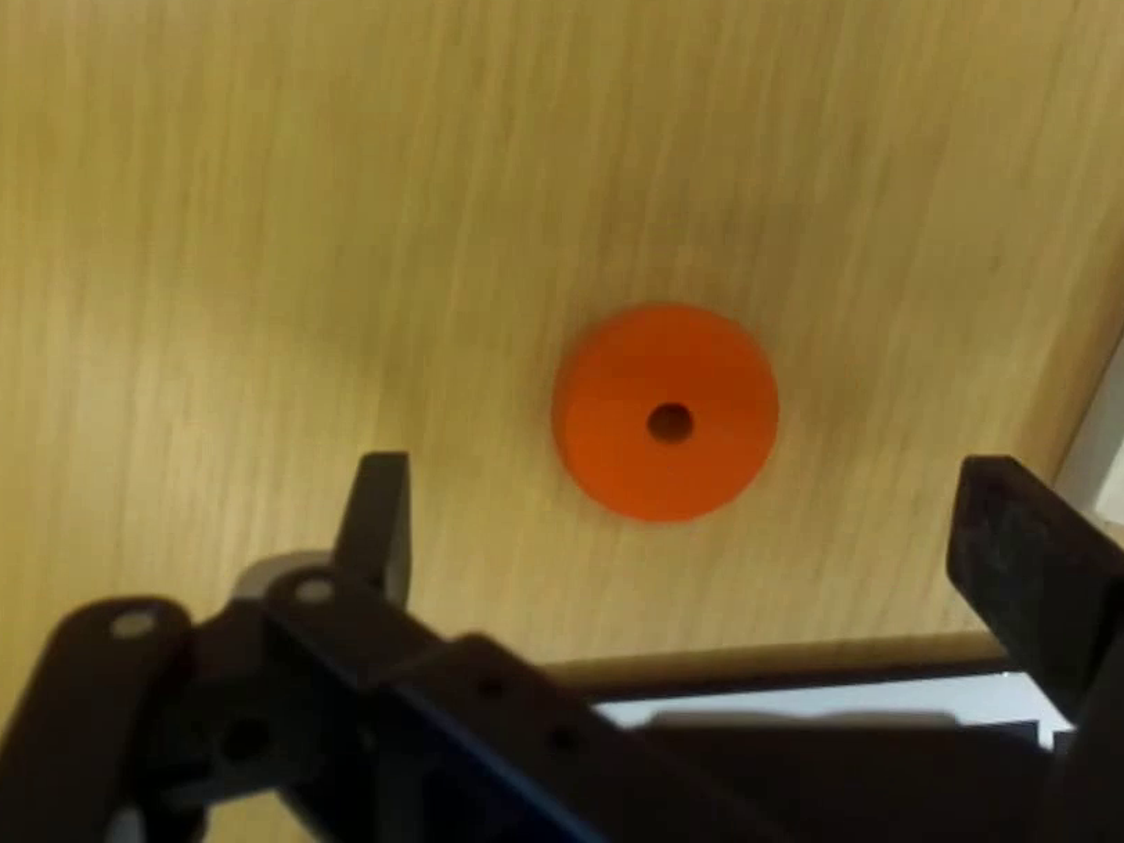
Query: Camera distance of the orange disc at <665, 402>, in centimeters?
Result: 16.4 cm
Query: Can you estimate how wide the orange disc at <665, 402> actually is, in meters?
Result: 0.036 m
